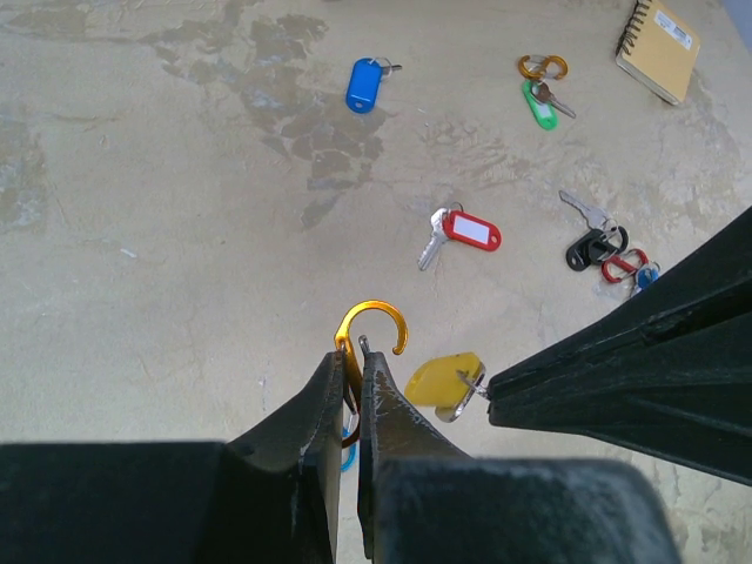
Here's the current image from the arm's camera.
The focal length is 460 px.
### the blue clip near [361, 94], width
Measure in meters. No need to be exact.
0.02 m

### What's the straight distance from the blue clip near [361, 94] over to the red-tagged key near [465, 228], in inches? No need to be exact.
5 in

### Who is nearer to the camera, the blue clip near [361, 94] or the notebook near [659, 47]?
the blue clip

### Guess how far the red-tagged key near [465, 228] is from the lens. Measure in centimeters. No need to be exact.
34 cm

